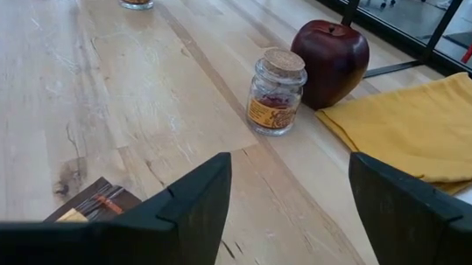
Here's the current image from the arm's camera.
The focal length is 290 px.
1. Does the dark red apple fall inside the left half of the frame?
no
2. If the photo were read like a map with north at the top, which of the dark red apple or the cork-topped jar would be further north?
the dark red apple
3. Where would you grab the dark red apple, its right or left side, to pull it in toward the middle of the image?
left
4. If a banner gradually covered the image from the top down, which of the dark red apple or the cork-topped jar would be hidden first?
the dark red apple
